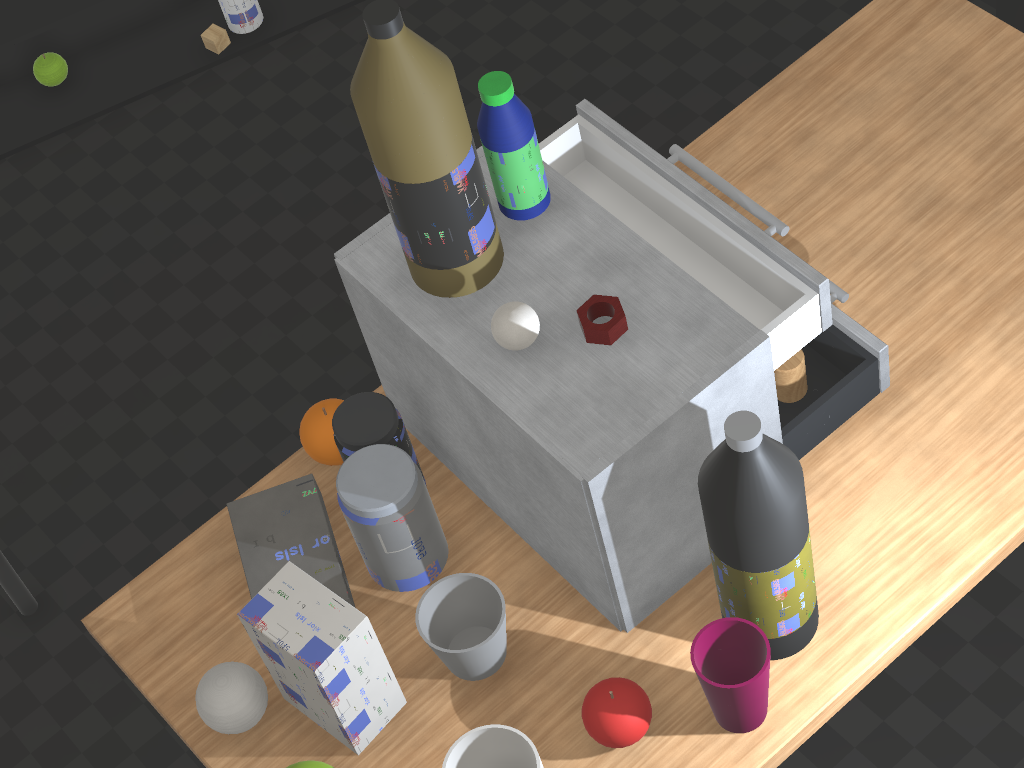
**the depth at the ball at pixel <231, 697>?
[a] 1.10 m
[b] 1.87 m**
b

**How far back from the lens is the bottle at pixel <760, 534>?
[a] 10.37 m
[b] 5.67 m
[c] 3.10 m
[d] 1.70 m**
d

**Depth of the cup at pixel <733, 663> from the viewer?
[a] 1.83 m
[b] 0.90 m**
a

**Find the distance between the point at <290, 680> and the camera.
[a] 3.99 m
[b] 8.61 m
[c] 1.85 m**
c

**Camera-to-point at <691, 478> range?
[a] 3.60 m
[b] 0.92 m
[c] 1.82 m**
c

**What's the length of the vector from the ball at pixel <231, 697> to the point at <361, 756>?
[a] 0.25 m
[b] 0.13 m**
b

